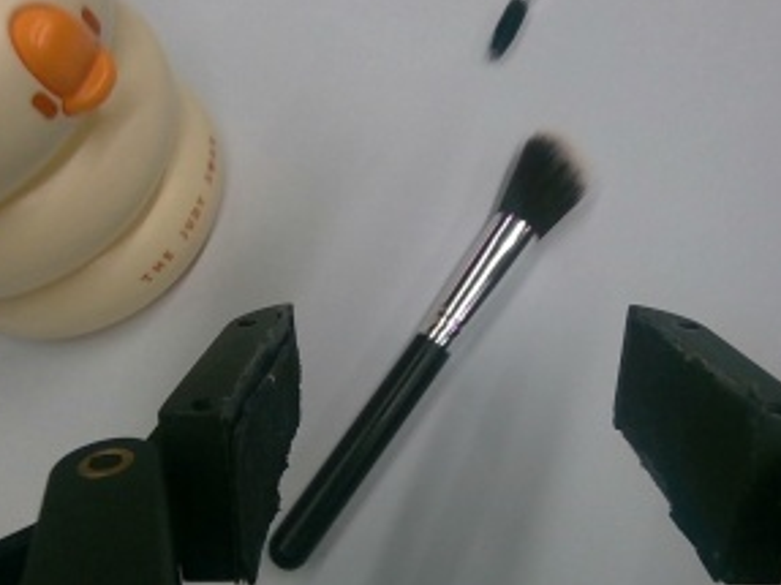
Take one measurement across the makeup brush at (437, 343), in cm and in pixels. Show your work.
Physical span ≈ 15.5 cm
Opposite edges: (288, 568), (564, 154)
Span in the image = √((564 - 288)² + (568 - 154)²) = 498 px
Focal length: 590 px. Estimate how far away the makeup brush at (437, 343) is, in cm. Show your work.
Depth = focal length · physical span / span in the image = 590 · 15.5 / 498 = 18.4 cm
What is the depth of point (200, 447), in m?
0.07
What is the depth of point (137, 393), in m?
0.19
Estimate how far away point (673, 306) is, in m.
0.18
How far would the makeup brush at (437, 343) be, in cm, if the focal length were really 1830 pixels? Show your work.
Depth = focal length · physical span / span in the image = 1830 · 15.5 / 498 = 57.0 cm
